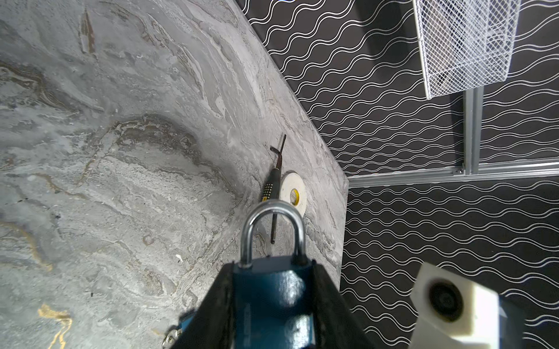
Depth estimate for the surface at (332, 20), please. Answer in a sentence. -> That's 45.2 centimetres.
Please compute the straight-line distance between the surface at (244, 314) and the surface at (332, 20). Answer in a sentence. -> It comes to 54.2 centimetres.
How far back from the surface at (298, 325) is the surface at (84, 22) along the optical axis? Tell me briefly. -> Looks like 14.1 centimetres.
